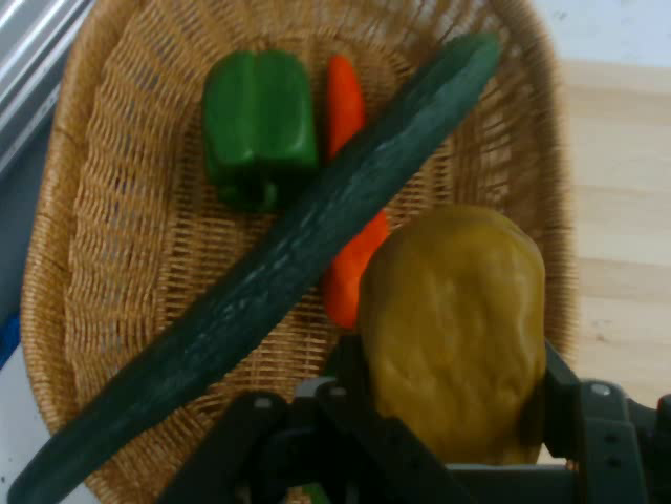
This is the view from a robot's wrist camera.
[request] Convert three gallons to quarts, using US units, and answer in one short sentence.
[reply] Three US gallons equal 12 quarts.
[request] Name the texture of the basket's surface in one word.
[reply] Woven
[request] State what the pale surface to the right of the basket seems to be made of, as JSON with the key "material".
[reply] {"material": "wood"}
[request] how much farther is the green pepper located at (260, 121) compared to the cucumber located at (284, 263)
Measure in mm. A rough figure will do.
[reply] 45
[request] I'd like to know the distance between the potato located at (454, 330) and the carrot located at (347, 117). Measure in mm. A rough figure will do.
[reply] 248
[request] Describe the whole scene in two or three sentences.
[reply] A woven basket holds a green bell pepper, an orange carrot and a long dark green cucumber. In front of them, a black gripper holds a rounded yellowish-brown object that looks like a potato. A pale wooden surface is visible on the right.
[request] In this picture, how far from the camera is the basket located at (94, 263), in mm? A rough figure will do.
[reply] 355
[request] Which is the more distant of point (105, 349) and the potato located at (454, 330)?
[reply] point (105, 349)
